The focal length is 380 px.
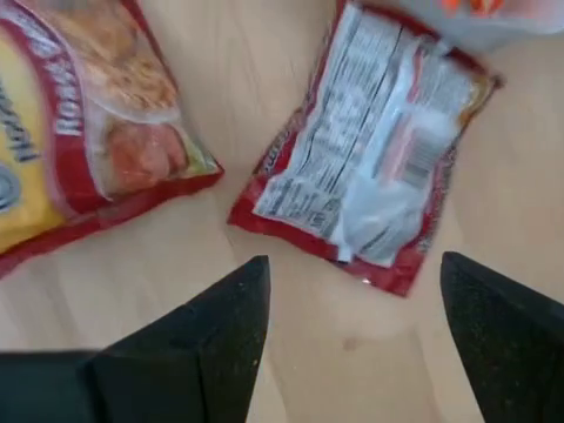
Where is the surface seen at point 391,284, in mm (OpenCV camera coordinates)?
(74, 50, 251)

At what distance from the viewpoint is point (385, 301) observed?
0.26 metres

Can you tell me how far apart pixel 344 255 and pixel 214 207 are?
87 millimetres

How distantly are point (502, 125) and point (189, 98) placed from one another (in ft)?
0.66

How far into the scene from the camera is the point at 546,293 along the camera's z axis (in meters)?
0.26

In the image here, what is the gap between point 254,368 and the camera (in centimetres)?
8.9

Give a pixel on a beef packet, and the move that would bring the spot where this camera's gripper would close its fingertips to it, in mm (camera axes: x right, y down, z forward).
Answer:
[55,131], offset (-123, -55, 74)

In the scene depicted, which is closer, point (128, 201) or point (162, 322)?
point (162, 322)

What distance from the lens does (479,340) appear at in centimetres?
8.2

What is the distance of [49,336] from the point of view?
9.26 inches

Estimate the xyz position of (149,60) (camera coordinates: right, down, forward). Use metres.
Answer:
(-0.071, -0.082, 0.213)

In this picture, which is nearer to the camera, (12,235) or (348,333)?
(12,235)

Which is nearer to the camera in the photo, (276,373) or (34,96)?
(34,96)

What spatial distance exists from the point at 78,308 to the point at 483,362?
0.747 feet

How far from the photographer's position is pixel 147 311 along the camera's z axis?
0.787 feet

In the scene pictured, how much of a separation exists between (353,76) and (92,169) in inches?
5.64

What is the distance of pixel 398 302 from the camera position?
0.26 metres

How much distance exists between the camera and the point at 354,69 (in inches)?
8.45

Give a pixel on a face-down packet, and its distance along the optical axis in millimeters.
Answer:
[377, 145], 216 millimeters
